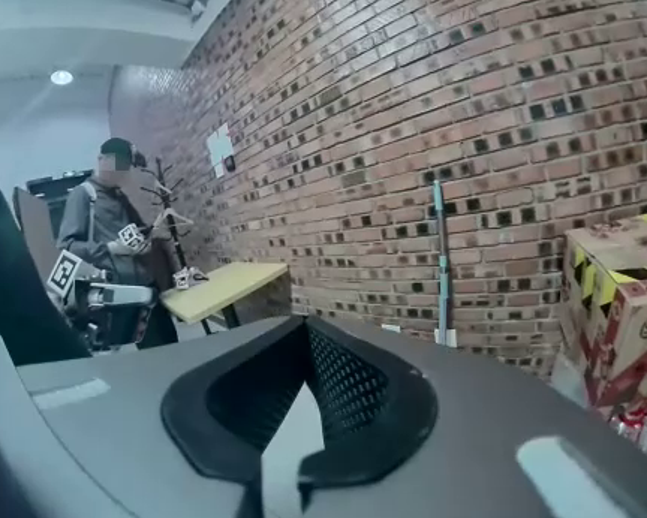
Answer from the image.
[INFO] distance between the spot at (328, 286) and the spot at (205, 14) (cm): 211
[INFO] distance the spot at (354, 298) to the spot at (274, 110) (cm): 102
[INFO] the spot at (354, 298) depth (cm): 112
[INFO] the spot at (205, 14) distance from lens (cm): 91
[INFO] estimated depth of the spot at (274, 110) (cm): 95
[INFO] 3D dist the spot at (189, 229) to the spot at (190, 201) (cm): 28
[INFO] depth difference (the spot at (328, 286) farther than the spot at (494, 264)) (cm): 49
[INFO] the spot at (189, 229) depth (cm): 177
